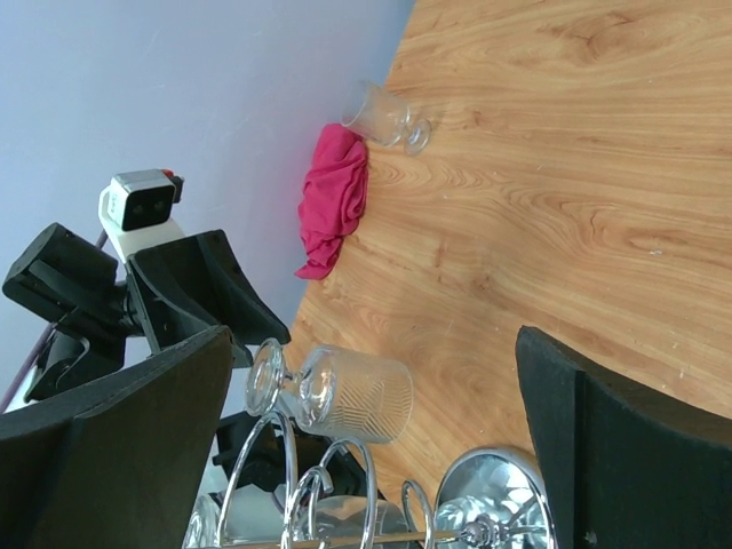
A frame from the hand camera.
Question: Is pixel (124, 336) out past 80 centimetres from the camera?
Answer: no

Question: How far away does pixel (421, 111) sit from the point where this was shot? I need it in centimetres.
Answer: About 73.1 centimetres.

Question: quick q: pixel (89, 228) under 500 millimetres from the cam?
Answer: no

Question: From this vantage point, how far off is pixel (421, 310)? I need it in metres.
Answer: The camera is 0.607 metres from pixel (421, 310).

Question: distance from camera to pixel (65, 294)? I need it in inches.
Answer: 16.5 inches, roughly.

